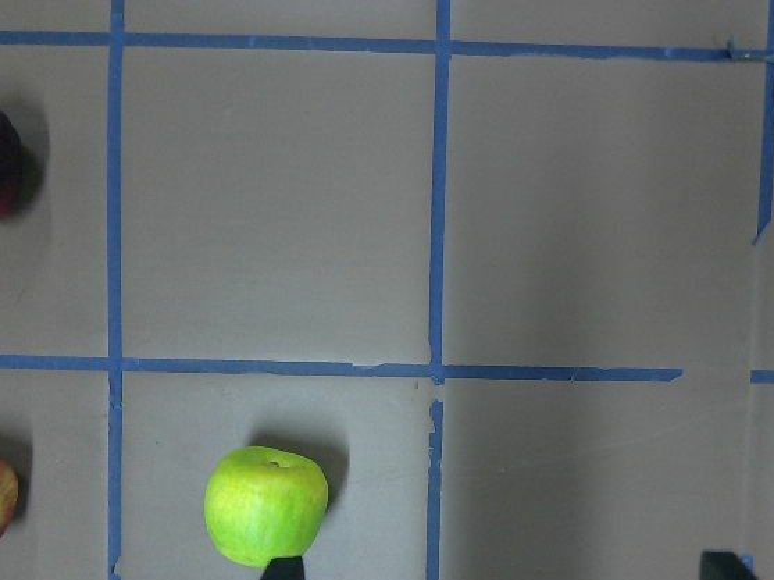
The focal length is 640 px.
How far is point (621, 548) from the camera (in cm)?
49.0
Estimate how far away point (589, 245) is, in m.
0.480
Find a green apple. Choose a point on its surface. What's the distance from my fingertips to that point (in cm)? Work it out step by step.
Where the fingertips would meet: pixel (498, 567), depth ≈ 16.0 cm
Green apple: pixel (267, 494), depth ≈ 41.8 cm
Forward = object depth − fingertip depth = 41.8 − 16.0 = 25.8 cm
Right of the fingertips ≈ -13.0 cm
Down from the fingertips ≈ 4.5 cm
Straight-line distance = √(forward² + right² + down²) = √(25.8² + (-13.0)² + 4.5²) = 29.2 cm
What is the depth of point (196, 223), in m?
0.477
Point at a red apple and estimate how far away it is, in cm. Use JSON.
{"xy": [7, 476], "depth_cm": 46.6}
